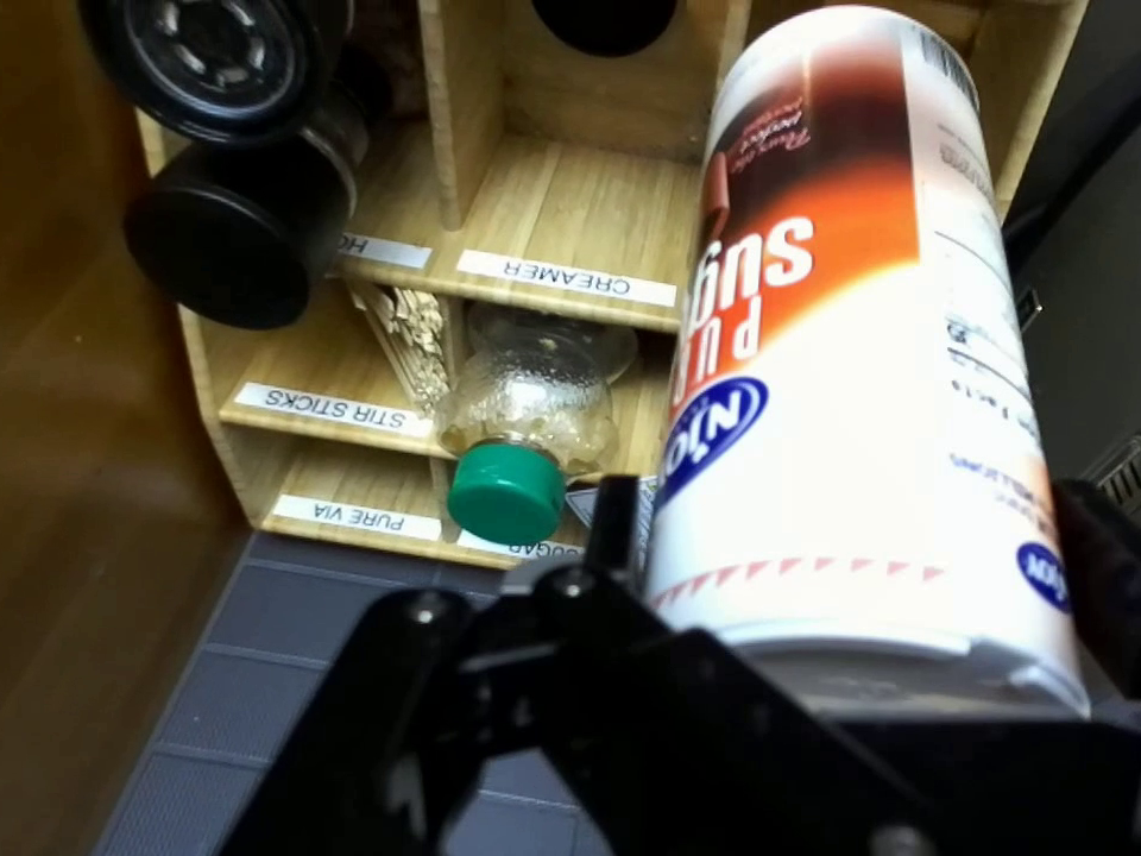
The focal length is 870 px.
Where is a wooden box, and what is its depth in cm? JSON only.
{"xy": [541, 174], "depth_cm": 37.4}
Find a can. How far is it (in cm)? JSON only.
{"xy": [853, 536], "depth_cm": 13.1}
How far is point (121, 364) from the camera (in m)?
0.324
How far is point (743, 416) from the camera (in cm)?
15.4
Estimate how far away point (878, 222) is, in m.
0.179
